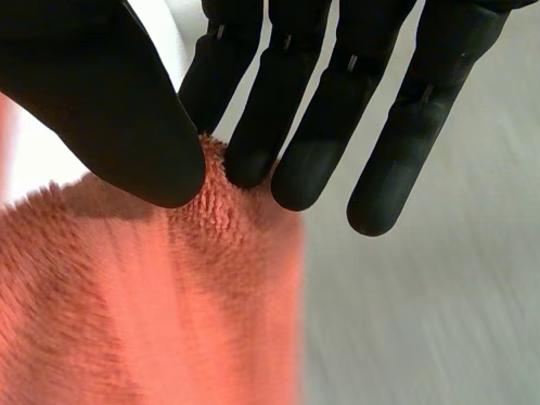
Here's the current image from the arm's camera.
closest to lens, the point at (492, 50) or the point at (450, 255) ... the point at (450, 255)
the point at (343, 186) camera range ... 67.2 centimeters
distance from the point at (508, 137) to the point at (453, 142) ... 7.3 centimeters
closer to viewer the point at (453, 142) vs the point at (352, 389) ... the point at (352, 389)
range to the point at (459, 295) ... 57.3 centimeters
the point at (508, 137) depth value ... 64.9 centimeters
